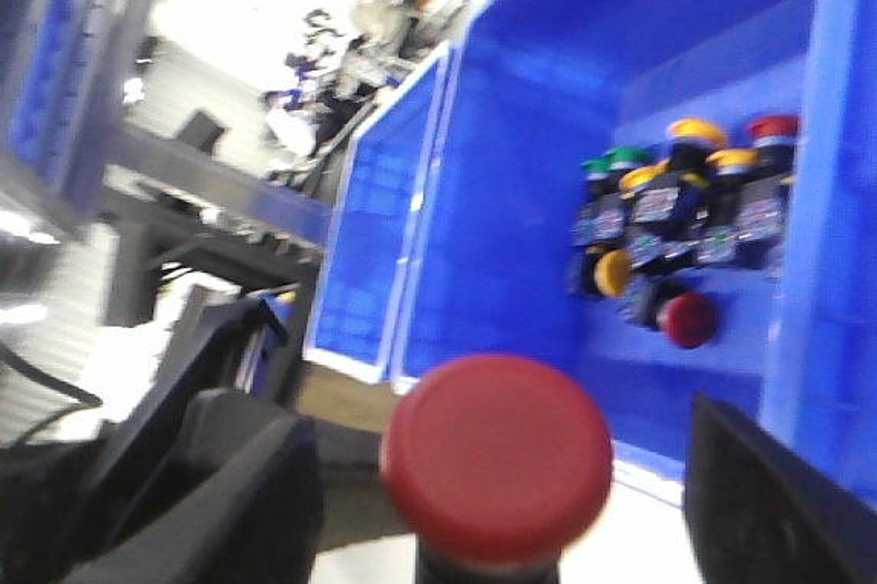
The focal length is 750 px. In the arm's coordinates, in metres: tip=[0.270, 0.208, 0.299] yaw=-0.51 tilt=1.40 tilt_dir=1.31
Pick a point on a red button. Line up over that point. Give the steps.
Red button: pixel (495, 448)
Spot straight below the gripper: (505, 465)
Error right in the image ~ -0.001 m
Error up in the image ~ 0.003 m
Image right, in the arm's axes = (cos(yaw), sin(yaw)) = (cos(-0.51), sin(-0.51)) = (0.873, -0.488)
Image up, in the arm's axes = (-sin(yaw), cos(yaw)) = (0.488, 0.873)
Move = error right * image right + error up * image up = -0.001 * (0.873, -0.488) + 0.003 * (0.488, 0.873) = (0.001, 0.003) m
New position = tip + move = (0.270, 0.208) + (0.001, 0.003) = (0.271, 0.211) m
Length of the move = sqrt(0.001**2 + 0.003**2) = 0.003 m
Lined up before moving (within 0.02 m)? 0.003 < 0.02, so yes
